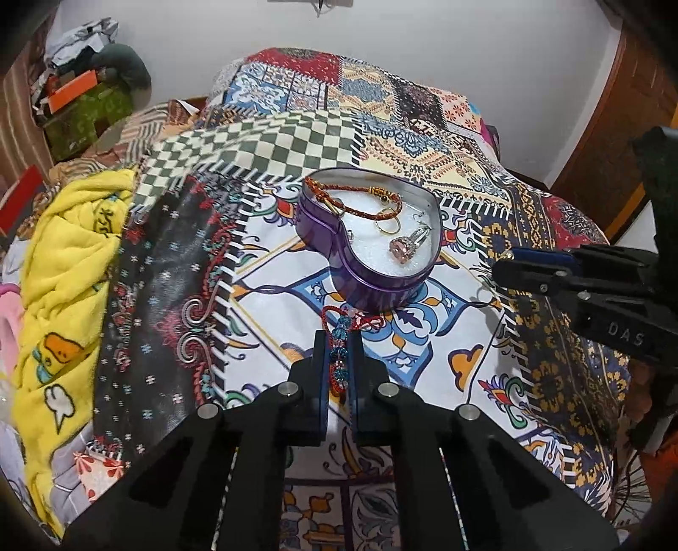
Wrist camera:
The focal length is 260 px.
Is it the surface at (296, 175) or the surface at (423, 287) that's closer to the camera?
The surface at (423, 287).

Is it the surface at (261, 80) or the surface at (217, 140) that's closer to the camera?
The surface at (217, 140).

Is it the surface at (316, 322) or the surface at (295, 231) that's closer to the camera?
The surface at (316, 322).

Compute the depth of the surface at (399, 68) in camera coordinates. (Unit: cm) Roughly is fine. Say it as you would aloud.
One hundred six centimetres.

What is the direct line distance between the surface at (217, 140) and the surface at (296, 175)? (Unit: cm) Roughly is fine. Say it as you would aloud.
Thirteen centimetres.

